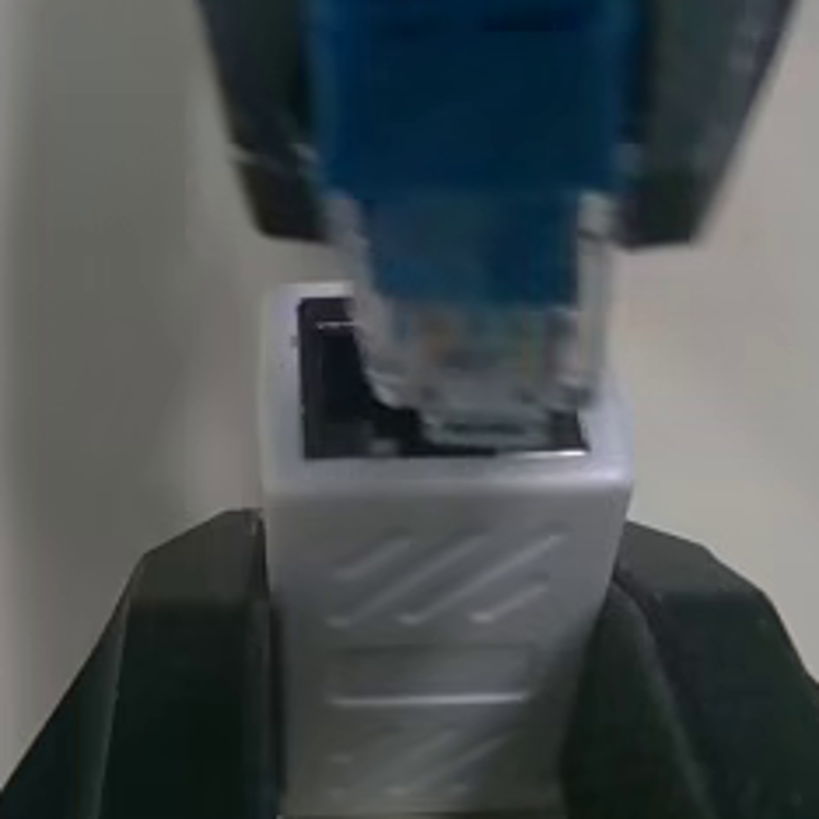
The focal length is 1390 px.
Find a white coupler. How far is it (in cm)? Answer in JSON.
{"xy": [439, 603], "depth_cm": 8.0}
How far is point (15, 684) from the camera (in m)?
0.111
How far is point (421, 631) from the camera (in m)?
0.082
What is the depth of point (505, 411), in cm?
7.0
